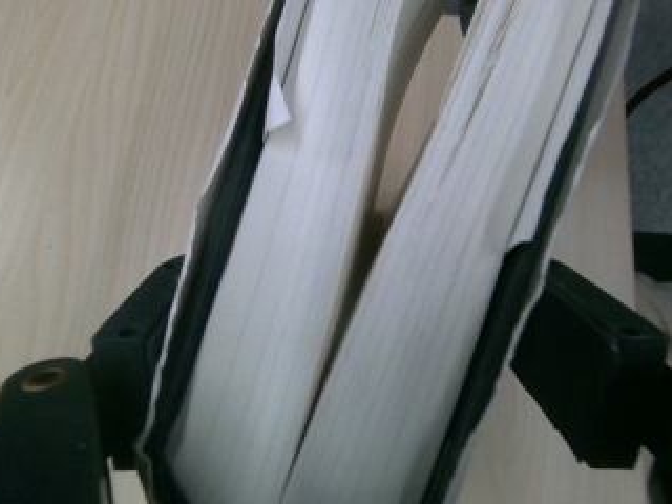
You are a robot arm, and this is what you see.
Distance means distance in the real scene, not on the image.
[INFO] the spot at (402, 328) to the spot at (292, 332) straight line: 0.017 meters
[INFO] measured depth of the spot at (137, 72): 0.324 meters
[INFO] the spot at (137, 72) ↔ the spot at (616, 137) distance: 0.338 meters
[INFO] the spot at (507, 330) distance from lens: 0.071 meters
[INFO] distance from camera to the spot at (402, 328): 0.070 meters
[INFO] closest between the spot at (505, 240) and the spot at (30, 169): The spot at (505, 240)
